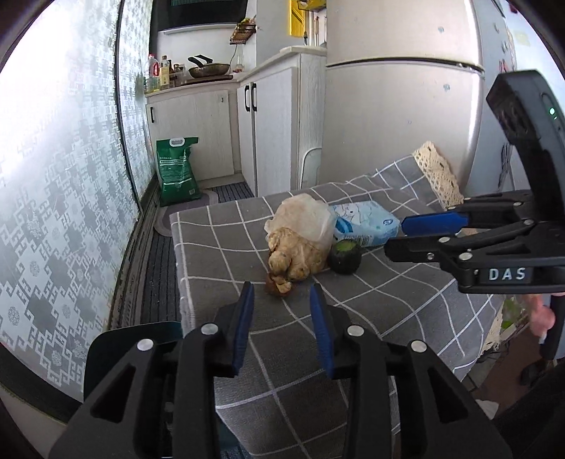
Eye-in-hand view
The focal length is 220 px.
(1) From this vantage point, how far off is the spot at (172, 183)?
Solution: ~1.160 m
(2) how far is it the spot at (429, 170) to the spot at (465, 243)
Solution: ~0.218 m
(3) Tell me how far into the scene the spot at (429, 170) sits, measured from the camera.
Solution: ~0.243 m
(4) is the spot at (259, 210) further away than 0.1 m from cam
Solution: Yes
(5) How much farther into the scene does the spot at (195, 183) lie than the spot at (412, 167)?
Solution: ~0.999 m
